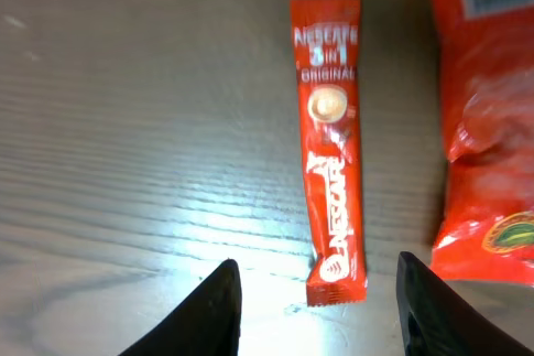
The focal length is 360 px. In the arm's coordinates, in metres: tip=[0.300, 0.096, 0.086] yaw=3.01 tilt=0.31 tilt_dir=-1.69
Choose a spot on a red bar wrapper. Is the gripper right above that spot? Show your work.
Red bar wrapper: pixel (327, 13)
Where the gripper would land: (311, 204)
Gap right in the image ≈ 0.006 m
Gap up in the image ≈ 0.091 m
Image right, in the arm's axes = (cos(yaw), sin(yaw)) = (cos(3.01), sin(3.01)) = (-0.991, 0.131)
Image up, in the arm's axes = (-sin(yaw), cos(yaw)) = (-0.131, -0.991)
Move = gap right × image right + gap up × image up = 0.006 × (-0.991, 0.131) + 0.091 × (-0.131, -0.991) = (-0.018, -0.089) m
Target = tip + move = (0.300, 0.096) + (-0.018, -0.089) = (0.282, 0.007) m
Length of the move = √((-0.018)² + (-0.089)²) = 0.091 m
Lined up (within 0.02 m)? 0.091 ≥ 0.02, so no
